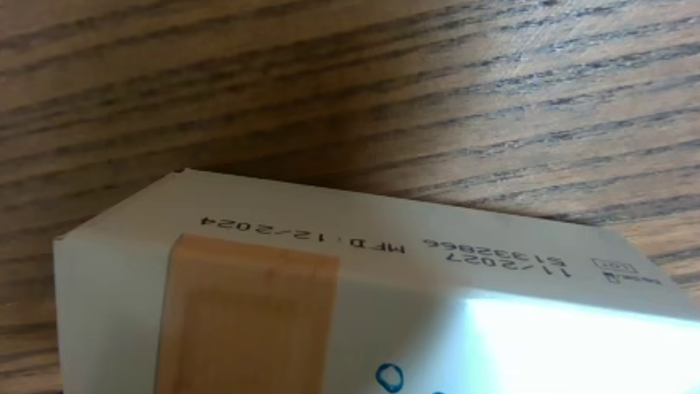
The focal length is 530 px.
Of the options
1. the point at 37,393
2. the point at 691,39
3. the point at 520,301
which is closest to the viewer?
the point at 520,301

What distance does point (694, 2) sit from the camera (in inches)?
3.08

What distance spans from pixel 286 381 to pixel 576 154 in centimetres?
5.9

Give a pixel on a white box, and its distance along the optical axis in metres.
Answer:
(497, 341), 0.058 metres

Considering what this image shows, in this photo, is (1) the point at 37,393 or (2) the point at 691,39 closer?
(2) the point at 691,39

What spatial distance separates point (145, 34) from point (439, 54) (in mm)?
49

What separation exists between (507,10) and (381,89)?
23mm

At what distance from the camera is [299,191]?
87 mm

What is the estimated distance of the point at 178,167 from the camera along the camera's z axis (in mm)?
94

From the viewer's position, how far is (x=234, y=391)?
6.1 centimetres

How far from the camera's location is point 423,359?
5.9 cm

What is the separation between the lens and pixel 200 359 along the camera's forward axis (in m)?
0.061

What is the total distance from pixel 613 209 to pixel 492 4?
0.040 metres

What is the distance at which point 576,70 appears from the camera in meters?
0.083

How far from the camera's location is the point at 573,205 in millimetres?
89

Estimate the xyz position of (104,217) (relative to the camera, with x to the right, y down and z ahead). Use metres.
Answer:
(-0.030, 0.002, 0.065)

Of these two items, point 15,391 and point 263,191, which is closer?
point 263,191

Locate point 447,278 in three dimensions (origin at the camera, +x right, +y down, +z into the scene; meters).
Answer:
(0.011, 0.009, 0.061)
